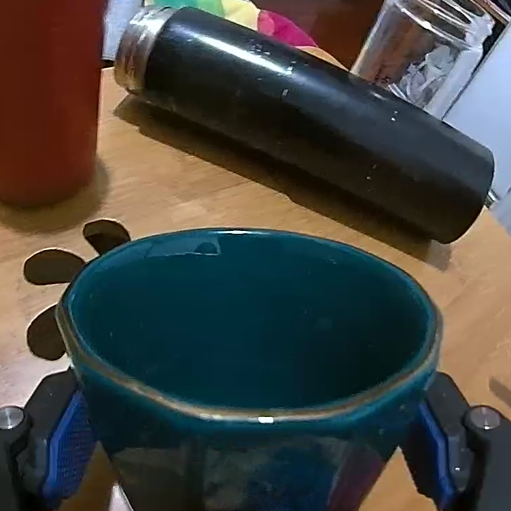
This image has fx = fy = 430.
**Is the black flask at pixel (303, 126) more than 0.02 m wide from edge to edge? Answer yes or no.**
yes

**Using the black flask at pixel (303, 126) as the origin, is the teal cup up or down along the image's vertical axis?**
down

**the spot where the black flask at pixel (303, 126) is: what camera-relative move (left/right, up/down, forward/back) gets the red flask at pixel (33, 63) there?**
right by 0.101 m, down by 0.008 m, forward by 0.077 m

